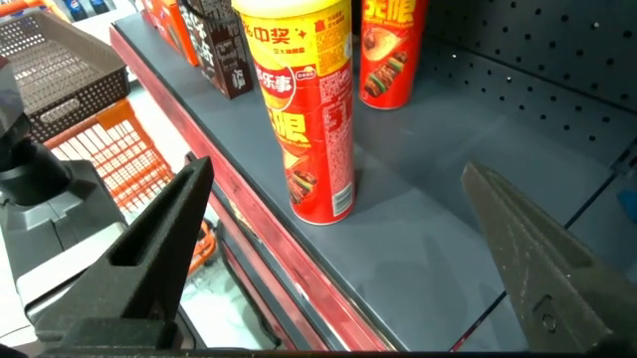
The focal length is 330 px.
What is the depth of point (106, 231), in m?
0.475
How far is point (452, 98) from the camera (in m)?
0.423
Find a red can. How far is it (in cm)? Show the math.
Pixel: (392, 29)
Endpoints: (361, 52), (418, 55)
Apparent size = √((418 − 361)² + (55 − 52)²) = 57 px
Real size ≈ 6.5 cm
Depth = focal length × real size ÷ apparent size = 330 × 6.5 ÷ 57 = 37.6 cm
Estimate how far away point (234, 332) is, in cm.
109.7
